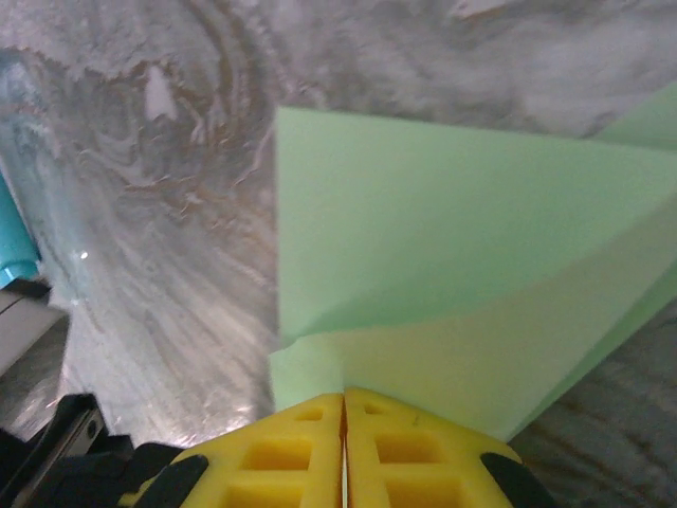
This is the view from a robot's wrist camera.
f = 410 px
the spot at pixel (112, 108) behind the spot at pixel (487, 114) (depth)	9.9 centimetres
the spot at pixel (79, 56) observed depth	17.9 centimetres
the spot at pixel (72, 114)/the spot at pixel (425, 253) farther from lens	The spot at pixel (72, 114)
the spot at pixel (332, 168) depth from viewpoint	9.3 centimetres
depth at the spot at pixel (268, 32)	9.9 centimetres
